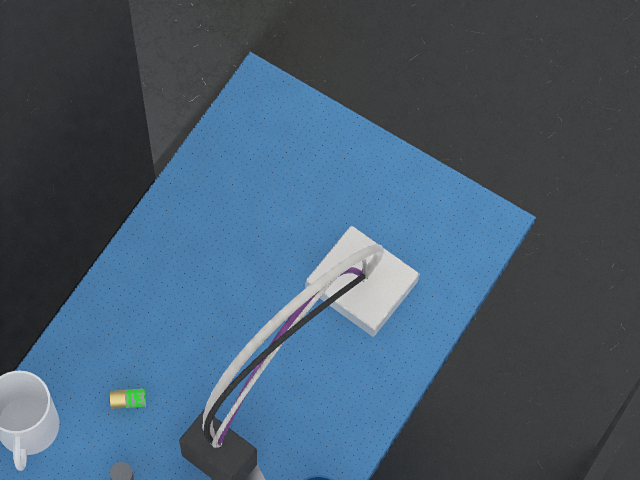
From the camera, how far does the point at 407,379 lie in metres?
2.588

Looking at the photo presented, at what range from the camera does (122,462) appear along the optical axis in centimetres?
250.0

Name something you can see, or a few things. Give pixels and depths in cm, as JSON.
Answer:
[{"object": "mug", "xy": [26, 415], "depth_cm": 255.0}]

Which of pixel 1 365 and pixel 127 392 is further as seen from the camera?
pixel 1 365

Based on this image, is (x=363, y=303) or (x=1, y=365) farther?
(x=1, y=365)

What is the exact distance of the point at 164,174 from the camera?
270.0 centimetres

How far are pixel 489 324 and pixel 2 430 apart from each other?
130.4cm

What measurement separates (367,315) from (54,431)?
1.568 feet

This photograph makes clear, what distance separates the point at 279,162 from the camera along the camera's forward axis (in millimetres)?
2713

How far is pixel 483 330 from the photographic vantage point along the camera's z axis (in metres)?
3.474

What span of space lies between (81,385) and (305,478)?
36.6 centimetres

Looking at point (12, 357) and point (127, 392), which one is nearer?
point (127, 392)

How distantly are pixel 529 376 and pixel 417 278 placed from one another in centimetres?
88.5

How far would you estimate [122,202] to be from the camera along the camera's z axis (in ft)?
11.391

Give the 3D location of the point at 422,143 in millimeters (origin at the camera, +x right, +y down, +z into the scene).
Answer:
(209, -197, 3622)

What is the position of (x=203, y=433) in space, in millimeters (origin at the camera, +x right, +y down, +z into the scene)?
(-161, 267, 2456)

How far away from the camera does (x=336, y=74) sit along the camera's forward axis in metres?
3.677

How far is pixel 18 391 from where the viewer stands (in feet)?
8.314
